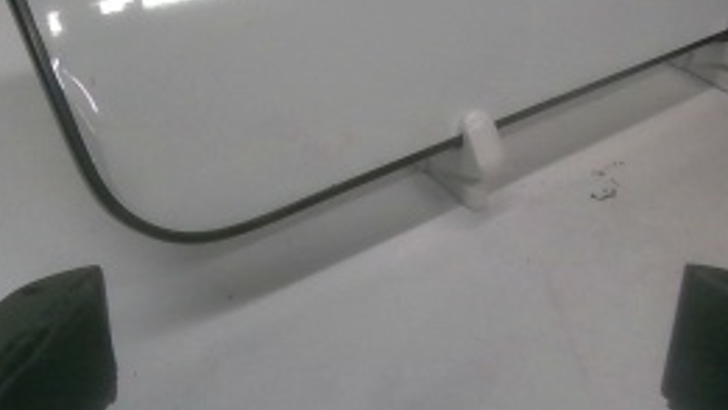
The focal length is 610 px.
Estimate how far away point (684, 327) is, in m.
0.09
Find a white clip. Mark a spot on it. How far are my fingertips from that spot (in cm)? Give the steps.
Where the fingertips would meet: pixel (381, 291), depth ≈ 11.4 cm
White clip: pixel (461, 168), depth ≈ 21.5 cm
Forward = object depth − fingertip depth = 21.5 − 11.4 = 10.1 cm
Right of the fingertips ≈ 3.7 cm
Down from the fingertips ≈ -3.7 cm
Straight-line distance = √(forward² + right² + down²) = √(10.1² + 3.7² + (-3.7)²) = 11.4 cm
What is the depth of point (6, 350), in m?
0.07
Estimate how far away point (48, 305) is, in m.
0.08
